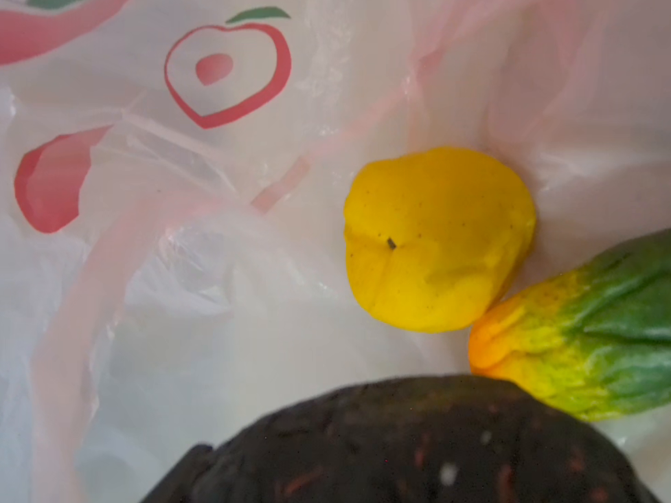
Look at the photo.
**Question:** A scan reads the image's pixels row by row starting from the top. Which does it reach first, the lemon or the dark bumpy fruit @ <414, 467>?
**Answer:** the lemon

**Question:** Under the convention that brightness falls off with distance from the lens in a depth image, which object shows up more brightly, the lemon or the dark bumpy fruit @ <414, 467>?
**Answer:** the dark bumpy fruit

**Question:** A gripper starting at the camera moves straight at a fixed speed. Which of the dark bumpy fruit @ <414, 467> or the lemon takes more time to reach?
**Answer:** the lemon

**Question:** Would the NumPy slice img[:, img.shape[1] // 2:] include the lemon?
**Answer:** yes

